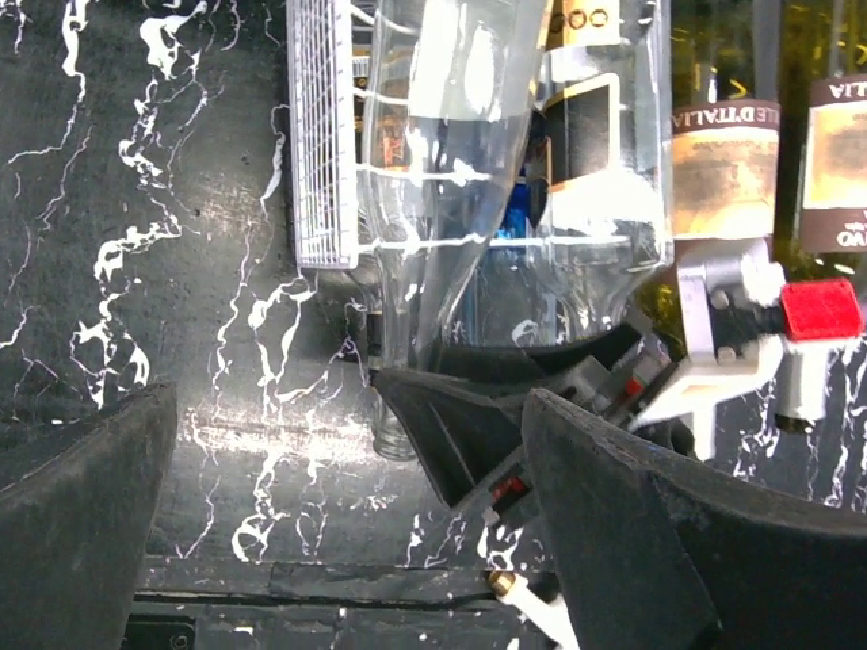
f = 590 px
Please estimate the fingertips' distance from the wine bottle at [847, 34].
approximately 39.1 centimeters

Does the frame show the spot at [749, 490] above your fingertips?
no

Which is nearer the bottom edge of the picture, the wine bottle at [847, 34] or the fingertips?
the fingertips

